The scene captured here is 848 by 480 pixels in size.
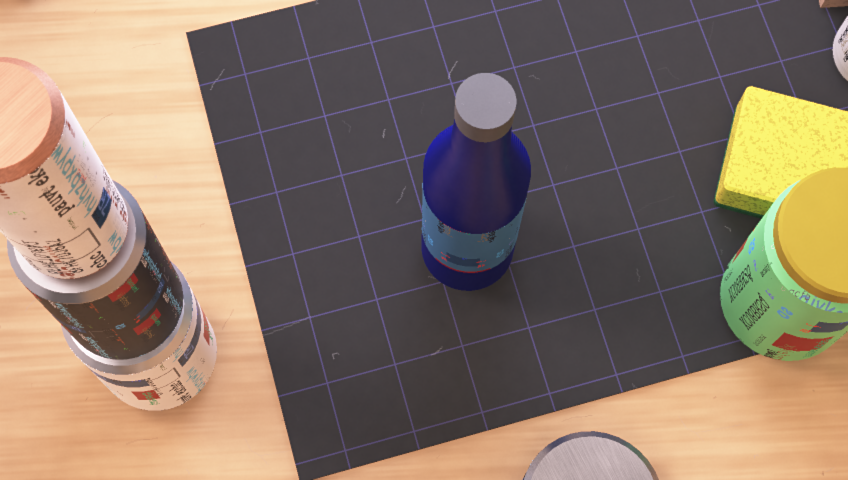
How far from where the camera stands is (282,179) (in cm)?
90.7

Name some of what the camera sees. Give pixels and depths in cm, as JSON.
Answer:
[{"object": "can", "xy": [53, 180], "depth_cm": 54.1}]

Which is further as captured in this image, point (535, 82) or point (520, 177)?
point (535, 82)

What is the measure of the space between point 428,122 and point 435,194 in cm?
17.6

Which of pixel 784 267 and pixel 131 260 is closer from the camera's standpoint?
pixel 131 260

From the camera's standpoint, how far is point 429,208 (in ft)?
2.56

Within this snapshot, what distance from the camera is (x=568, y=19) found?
37.22 inches

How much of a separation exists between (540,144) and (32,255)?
1.320 ft

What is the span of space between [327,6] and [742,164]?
0.30m

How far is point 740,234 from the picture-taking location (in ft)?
2.94

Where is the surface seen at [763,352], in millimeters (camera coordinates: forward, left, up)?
(861, -212, -70)

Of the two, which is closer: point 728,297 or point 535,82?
point 728,297

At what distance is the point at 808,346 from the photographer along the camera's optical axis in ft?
2.72

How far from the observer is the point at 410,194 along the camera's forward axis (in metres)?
0.90

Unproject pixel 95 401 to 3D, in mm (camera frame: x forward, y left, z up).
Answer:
(862, 206, -101)

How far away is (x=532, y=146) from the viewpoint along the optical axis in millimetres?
916

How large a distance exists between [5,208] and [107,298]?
0.370ft

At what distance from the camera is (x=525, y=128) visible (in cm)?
92.0
